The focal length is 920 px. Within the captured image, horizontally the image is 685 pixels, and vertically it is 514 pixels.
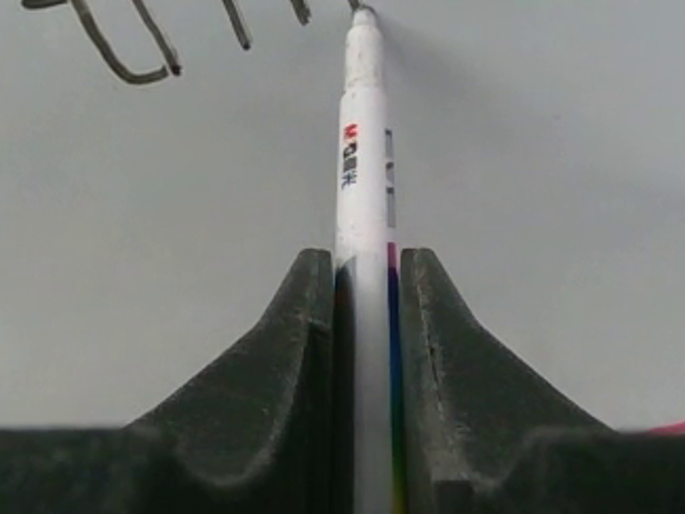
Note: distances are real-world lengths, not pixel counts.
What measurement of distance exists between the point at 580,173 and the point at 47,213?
0.134 m

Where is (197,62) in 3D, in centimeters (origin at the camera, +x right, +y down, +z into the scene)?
(-3.2, -4.3, 19.8)

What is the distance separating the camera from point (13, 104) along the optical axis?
201mm

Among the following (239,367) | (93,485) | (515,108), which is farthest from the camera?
(515,108)

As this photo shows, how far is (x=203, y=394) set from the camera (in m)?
0.089

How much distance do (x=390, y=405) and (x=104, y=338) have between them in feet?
0.568

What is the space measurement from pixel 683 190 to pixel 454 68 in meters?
0.081

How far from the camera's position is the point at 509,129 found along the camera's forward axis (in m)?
0.221

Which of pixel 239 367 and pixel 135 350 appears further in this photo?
pixel 135 350

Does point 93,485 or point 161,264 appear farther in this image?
point 161,264

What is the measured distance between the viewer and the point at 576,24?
0.202 meters

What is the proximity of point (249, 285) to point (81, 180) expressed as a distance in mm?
54

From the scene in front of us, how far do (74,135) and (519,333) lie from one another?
143 millimetres

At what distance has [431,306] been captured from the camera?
0.114 m

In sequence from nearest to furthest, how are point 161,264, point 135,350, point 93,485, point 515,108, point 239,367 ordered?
point 93,485, point 239,367, point 515,108, point 161,264, point 135,350

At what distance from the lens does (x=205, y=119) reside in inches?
8.23

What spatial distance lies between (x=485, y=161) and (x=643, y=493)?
19.9 cm

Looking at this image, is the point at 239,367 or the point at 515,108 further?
the point at 515,108

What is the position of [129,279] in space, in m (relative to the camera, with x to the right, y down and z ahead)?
(-0.055, 0.005, 0.242)

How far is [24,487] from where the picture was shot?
3.4 cm

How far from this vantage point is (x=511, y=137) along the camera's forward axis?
0.223 meters

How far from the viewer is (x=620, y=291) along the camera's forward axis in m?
0.270

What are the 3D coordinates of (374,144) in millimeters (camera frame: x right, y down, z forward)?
(6, -20, 163)
